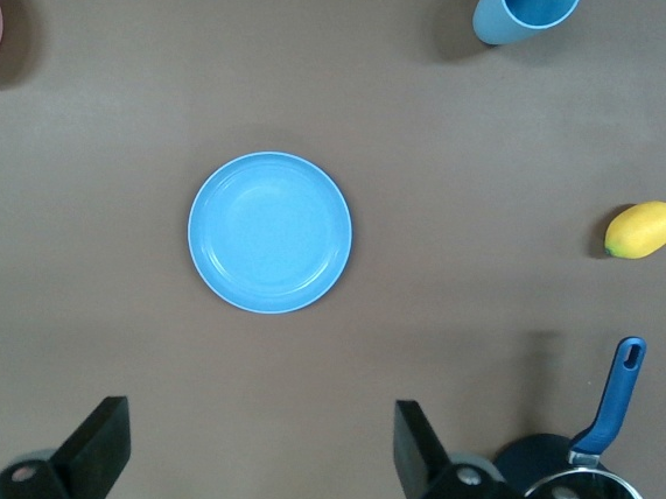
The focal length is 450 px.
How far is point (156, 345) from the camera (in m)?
0.598
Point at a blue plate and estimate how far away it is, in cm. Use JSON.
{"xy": [271, 226], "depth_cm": 56.7}
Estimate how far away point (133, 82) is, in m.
0.545
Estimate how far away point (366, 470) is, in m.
0.627
